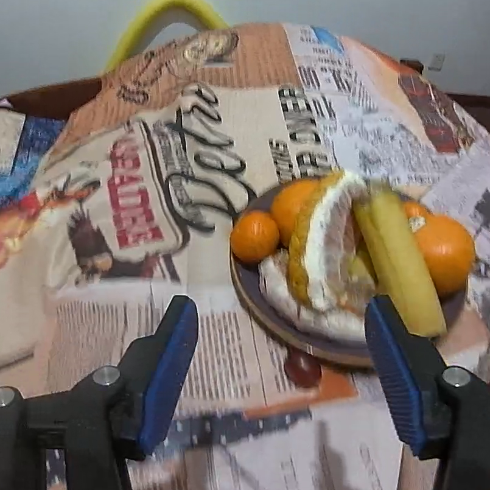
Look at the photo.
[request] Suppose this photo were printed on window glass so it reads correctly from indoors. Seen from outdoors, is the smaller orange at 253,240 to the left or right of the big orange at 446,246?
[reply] right
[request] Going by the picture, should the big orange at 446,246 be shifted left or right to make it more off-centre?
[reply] right
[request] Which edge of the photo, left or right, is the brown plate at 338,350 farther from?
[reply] left
